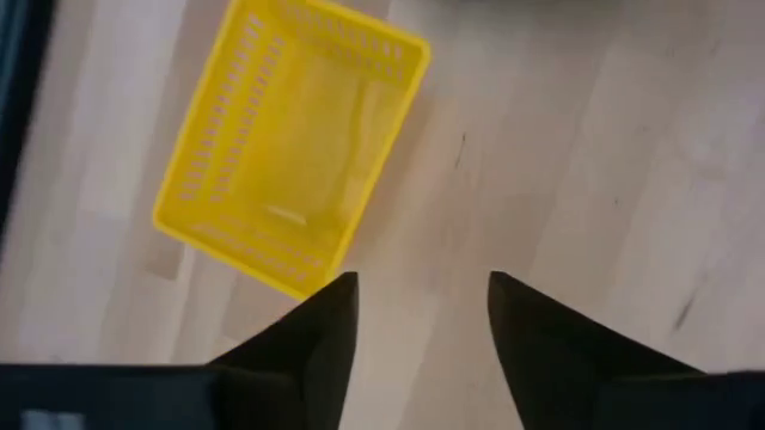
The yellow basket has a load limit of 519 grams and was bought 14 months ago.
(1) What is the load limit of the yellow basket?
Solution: The yellow basket's load limit is 519 grams.
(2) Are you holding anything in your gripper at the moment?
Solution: No, your gripper's fingers are apart with nothing between them.
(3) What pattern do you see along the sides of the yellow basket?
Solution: Rows of small slots
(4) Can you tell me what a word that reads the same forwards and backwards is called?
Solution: It is called a palindrome.
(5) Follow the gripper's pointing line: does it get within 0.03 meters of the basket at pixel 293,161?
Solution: No
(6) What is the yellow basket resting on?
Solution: A light wood-look surface
